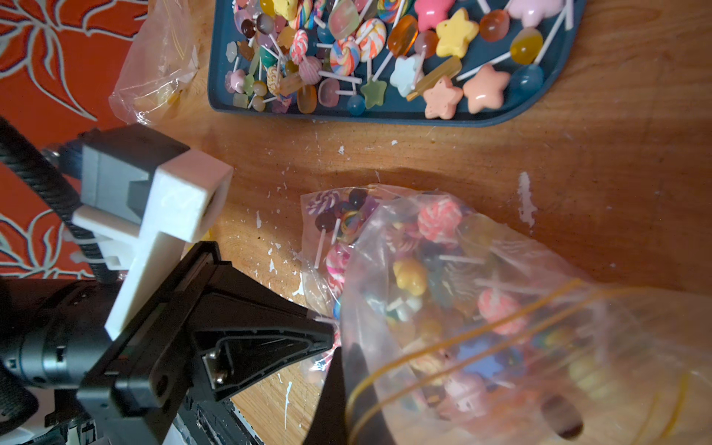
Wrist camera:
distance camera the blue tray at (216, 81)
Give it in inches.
Depth: 13.3 in.

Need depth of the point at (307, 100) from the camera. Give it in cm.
Its depth is about 22.7 cm.

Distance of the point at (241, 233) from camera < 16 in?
yes

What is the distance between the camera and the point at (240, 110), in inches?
Approximately 11.9 in.

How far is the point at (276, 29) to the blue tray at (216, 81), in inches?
approx 6.6 in

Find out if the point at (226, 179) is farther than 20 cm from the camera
no

